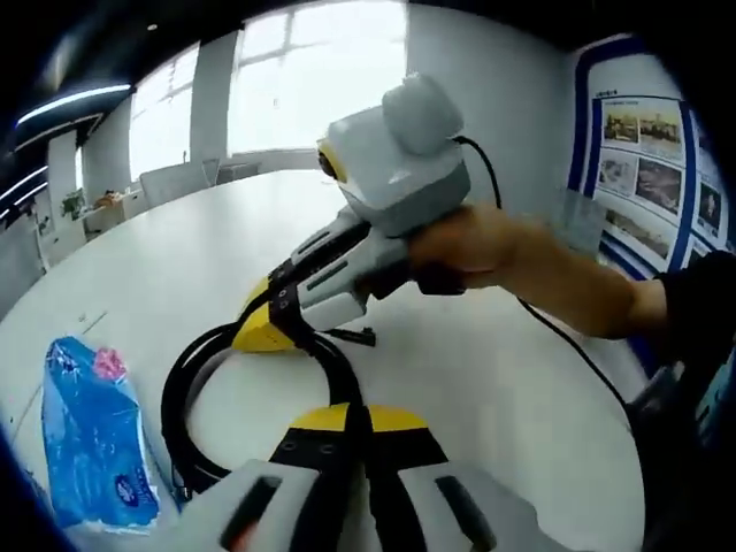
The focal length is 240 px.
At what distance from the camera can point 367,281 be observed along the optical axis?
0.412 ft

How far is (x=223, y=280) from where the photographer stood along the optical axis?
0.802ft

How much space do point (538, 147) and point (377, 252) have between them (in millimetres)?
2071

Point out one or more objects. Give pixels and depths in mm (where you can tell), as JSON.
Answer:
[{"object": "coiled black cable", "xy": [201, 397]}, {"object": "matte white table", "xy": [161, 265], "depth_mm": 264}, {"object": "soft blue plastic tissue pack", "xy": [86, 443]}]

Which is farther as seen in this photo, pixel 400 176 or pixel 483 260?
pixel 483 260

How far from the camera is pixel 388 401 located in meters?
0.143

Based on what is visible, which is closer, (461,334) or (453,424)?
(453,424)

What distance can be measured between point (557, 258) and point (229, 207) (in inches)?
25.84

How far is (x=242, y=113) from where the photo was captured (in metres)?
1.753

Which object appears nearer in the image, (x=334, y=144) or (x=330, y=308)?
(x=334, y=144)

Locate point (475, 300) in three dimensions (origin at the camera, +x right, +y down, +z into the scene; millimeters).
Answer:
(122, 10, 251)

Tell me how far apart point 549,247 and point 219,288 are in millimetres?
298

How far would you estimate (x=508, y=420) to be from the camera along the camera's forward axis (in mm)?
128

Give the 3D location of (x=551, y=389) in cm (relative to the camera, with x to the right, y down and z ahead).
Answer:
(15.5, 8.1, 14.7)

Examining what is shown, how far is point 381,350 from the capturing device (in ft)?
0.594

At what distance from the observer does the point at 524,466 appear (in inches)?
3.82

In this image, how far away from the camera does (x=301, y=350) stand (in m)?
0.172

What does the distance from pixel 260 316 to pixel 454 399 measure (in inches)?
5.46
